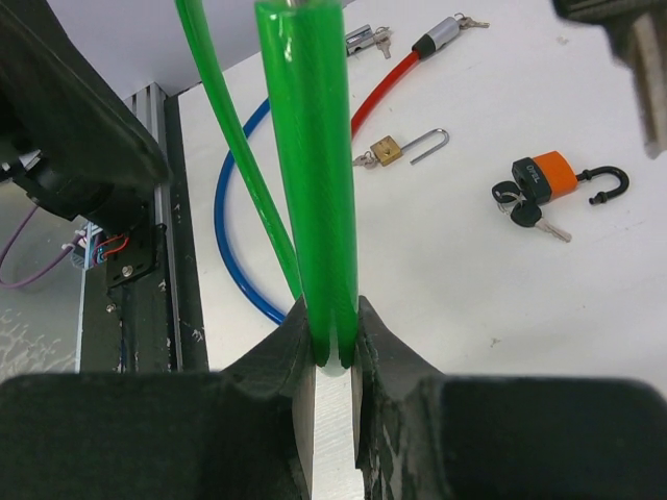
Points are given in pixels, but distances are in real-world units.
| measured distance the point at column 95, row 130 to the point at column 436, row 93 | 445 millimetres |
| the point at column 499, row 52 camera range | 483 millimetres |
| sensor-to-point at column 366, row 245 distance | 421 millimetres |
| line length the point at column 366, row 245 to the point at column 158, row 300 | 255 millimetres |
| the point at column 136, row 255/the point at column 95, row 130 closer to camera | the point at column 95, row 130 |
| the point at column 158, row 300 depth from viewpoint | 479 millimetres |
